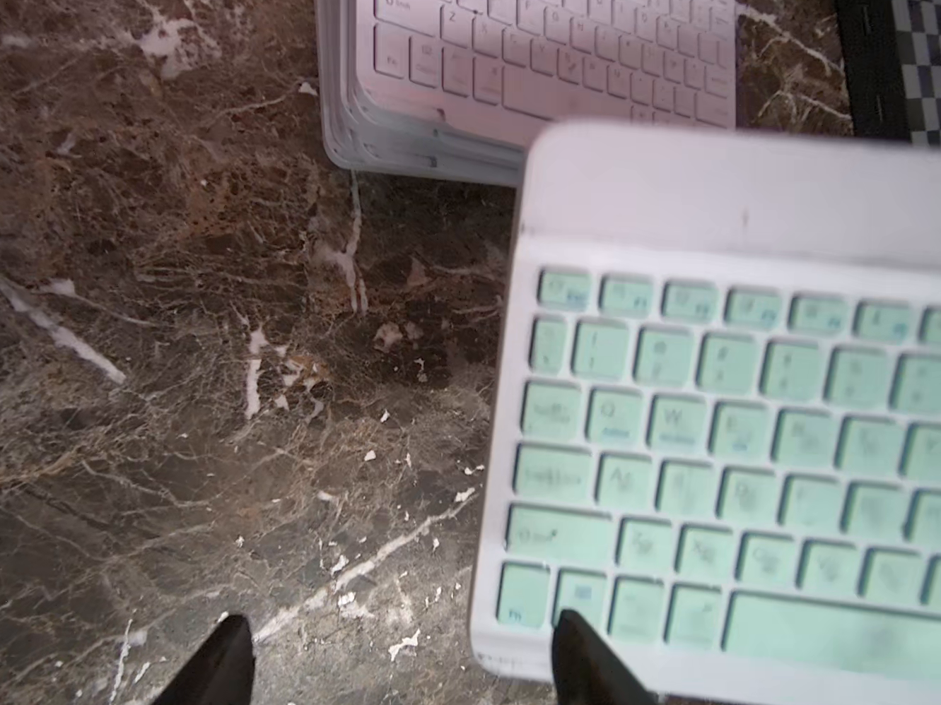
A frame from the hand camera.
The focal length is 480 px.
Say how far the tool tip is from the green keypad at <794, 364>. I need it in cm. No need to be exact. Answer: 12 centimeters
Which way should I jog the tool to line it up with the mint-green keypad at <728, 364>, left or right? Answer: right
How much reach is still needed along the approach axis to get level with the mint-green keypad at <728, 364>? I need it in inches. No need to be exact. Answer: 2 inches
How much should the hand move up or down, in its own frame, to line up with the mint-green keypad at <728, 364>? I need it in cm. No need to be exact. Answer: up: 3 centimeters
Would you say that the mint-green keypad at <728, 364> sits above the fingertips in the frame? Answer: yes
